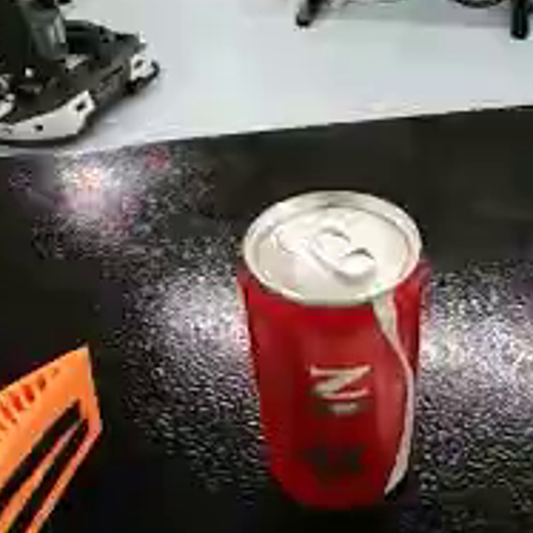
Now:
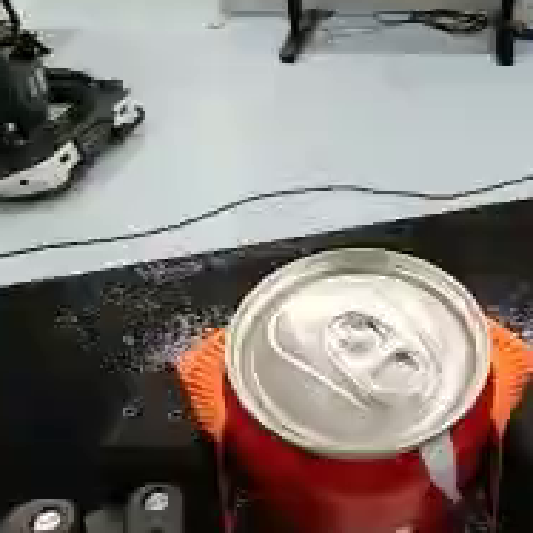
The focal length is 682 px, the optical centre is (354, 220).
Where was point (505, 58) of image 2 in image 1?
[520, 32]
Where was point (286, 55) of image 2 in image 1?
[302, 20]
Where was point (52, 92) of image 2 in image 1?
[70, 43]
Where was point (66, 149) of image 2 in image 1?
[82, 98]
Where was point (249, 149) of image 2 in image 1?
[261, 108]
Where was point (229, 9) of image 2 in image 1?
out of view
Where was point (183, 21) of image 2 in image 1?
out of view
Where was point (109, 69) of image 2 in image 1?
[126, 25]
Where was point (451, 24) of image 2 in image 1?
out of view
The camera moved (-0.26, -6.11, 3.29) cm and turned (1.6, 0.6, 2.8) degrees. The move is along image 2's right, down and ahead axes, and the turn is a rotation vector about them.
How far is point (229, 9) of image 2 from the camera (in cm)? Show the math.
In image 1: out of view, so can't triangulate
Depth by eye ≈ 325.3 cm
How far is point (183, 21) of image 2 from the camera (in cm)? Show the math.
In image 1: out of view, so can't triangulate
Depth by eye ≈ 321.2 cm
